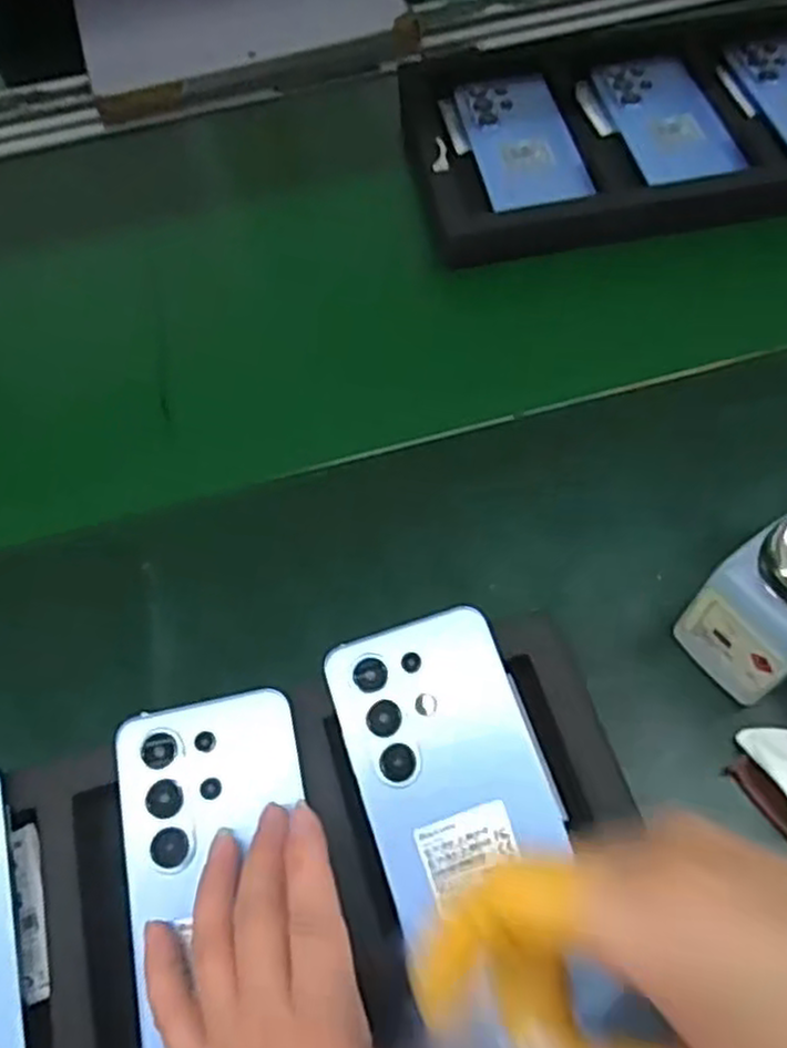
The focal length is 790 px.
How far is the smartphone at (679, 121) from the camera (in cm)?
62.6
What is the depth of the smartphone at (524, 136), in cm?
62.0
